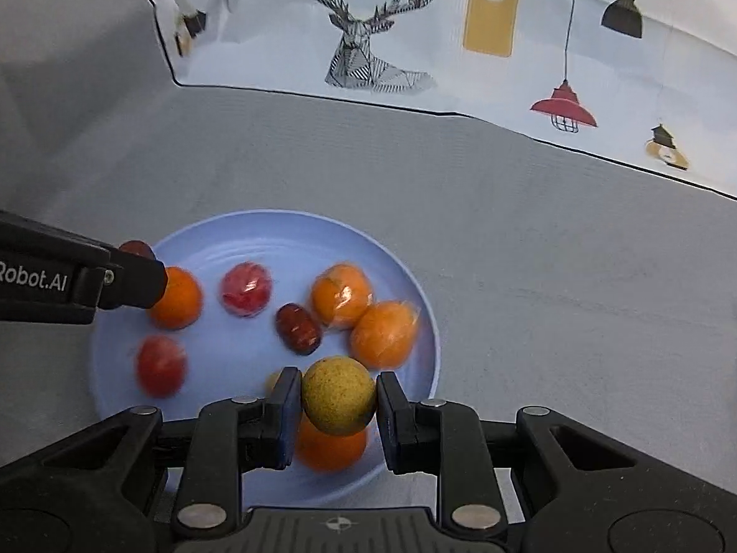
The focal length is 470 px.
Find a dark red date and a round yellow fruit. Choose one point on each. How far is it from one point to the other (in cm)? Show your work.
Dark red date: at (297, 329), depth ≈ 26.7 cm
Round yellow fruit: at (338, 395), depth ≈ 12.7 cm
Gap across the image ≈ 2.4 cm
Depth gap = 26.7 - 12.7 = 14.0 cm
Straight-line distance = √(gap across the image² + depth gap²) = √(2.4² + 14.0²) = 14.2 cm
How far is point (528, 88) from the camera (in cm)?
48.3
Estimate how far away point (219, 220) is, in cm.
31.1
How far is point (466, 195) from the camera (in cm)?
38.0
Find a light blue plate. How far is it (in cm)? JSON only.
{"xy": [233, 240], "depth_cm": 31.6}
